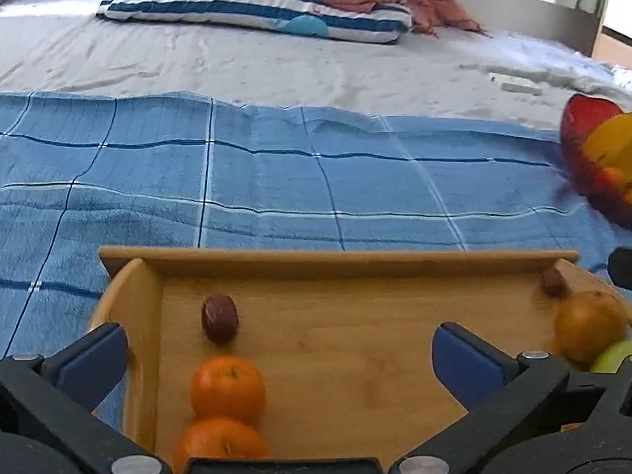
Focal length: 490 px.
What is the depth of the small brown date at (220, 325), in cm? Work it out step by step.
Real size ≈ 2.9 cm
Opposite edges: (220, 295), (220, 344)
Size in the image = 344 - 295 = 49 px
Depth = focal length × real size / size in the image = 490 × 2.9 / 49 = 29.0 cm
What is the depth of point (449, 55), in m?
1.022
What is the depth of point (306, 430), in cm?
22.9
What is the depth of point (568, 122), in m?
0.518
